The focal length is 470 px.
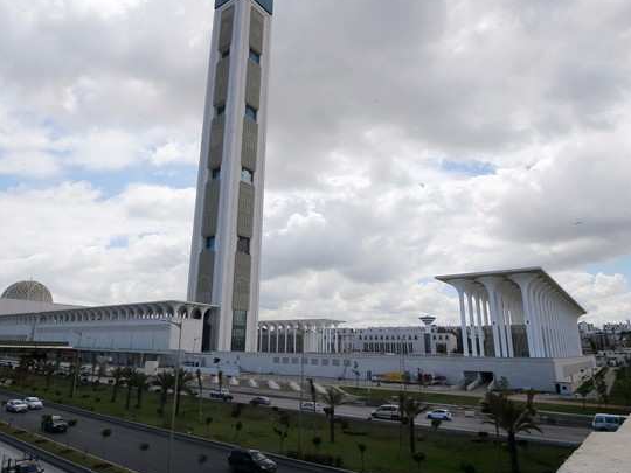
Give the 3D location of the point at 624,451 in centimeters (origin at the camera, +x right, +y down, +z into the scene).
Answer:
(344, 241, 543)

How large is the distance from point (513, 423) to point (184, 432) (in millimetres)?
25663

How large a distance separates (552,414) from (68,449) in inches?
1612

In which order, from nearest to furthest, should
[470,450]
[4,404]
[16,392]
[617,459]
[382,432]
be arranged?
[617,459] < [470,450] < [382,432] < [4,404] < [16,392]

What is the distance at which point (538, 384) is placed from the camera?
64355 mm

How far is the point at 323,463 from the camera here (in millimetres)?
29680

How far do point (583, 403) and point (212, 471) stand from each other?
39.3 m

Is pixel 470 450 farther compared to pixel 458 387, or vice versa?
pixel 458 387

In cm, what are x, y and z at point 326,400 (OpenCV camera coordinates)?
(90, 1436, 4108)

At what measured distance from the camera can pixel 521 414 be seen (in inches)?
1168

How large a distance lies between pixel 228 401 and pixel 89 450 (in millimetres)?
25754

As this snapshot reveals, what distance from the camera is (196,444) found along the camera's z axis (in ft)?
117

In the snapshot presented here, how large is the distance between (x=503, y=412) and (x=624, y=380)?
2629 inches

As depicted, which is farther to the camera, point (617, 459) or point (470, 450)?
point (470, 450)

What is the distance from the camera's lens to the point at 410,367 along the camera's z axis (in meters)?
76.4

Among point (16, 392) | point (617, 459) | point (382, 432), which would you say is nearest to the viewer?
point (617, 459)

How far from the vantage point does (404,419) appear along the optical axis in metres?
34.7

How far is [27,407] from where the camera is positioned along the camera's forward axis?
48983 millimetres

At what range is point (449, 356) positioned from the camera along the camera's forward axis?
2925 inches

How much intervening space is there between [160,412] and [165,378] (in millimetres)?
4617

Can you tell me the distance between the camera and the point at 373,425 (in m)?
42.2

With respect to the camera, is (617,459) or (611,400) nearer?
(617,459)

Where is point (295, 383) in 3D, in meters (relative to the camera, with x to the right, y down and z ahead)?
(-3.21, 22.47, 71.08)
